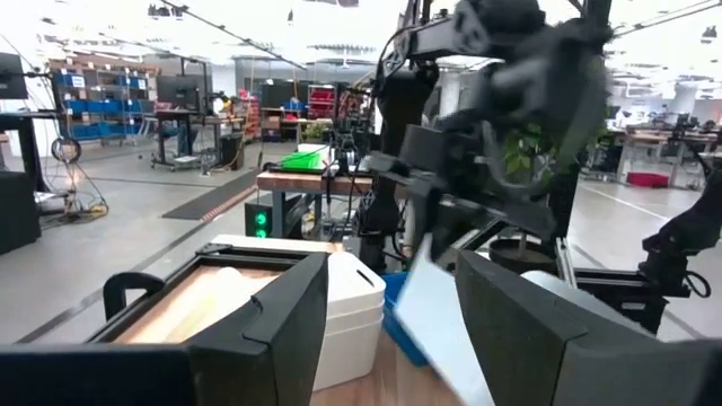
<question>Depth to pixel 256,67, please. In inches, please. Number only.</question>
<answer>203.0</answer>
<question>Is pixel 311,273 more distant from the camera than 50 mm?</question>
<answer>yes</answer>
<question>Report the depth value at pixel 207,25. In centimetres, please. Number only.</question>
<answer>489.0</answer>
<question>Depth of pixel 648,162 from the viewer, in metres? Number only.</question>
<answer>5.140</answer>
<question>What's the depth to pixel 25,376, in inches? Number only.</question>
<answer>1.3</answer>
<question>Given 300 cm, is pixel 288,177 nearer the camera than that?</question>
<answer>yes</answer>
